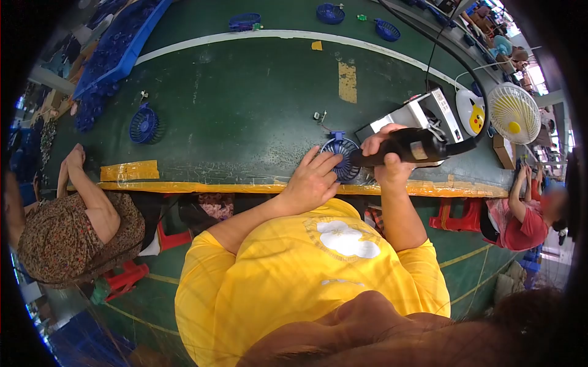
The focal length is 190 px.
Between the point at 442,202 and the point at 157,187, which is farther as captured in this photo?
the point at 442,202

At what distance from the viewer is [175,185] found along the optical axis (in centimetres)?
36.5

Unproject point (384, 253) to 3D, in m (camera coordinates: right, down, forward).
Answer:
(0.143, 0.092, 0.256)

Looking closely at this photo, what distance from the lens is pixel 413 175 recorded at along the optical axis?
0.400m

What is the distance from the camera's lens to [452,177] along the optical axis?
406mm

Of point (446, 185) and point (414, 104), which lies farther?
point (446, 185)

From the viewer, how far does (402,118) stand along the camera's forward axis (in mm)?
281

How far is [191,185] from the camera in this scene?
37.0 cm

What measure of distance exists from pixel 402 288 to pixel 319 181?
224 mm

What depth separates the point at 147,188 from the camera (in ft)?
1.149

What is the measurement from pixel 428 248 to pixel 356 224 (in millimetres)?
177

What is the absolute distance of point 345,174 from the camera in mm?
387

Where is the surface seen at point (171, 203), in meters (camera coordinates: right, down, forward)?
(-0.747, 0.055, 0.991)

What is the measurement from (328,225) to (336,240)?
0.122 feet

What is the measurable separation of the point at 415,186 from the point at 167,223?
127.8cm

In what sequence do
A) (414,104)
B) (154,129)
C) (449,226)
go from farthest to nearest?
(449,226)
(154,129)
(414,104)

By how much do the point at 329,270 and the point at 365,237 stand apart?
0.262 ft

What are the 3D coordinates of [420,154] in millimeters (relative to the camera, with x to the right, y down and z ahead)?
(141, -43, 168)

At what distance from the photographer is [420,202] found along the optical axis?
40.30 inches

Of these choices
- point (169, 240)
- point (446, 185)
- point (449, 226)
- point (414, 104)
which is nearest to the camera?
point (414, 104)

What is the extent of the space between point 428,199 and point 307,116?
3.586ft

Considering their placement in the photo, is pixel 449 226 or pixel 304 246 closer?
pixel 304 246

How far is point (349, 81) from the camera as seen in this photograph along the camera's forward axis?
37.4 cm
